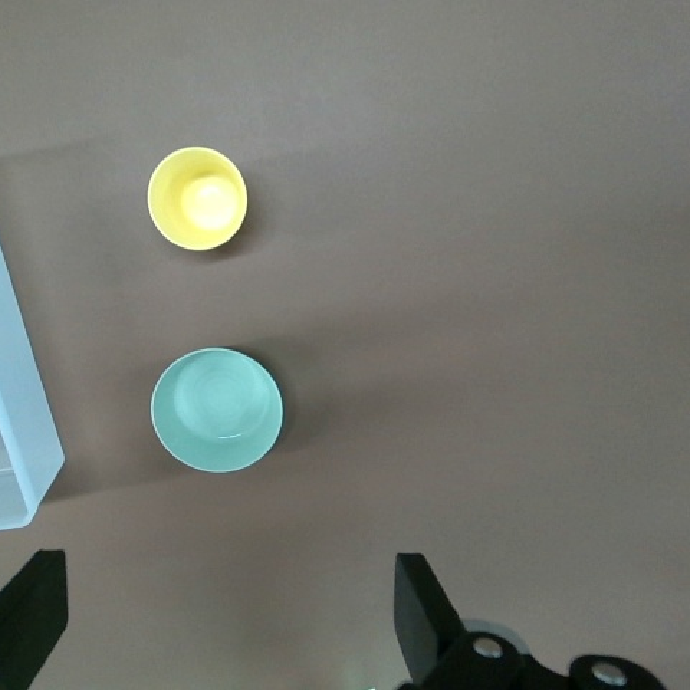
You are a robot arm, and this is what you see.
Looking at the bowl near (217, 406), you'd find the gripper off to the right in this shot.
The way the yellow cup must go, vertically in the frame, to land at the bowl near (217, 406) is down.
Relative to the yellow cup, the gripper is on the right.
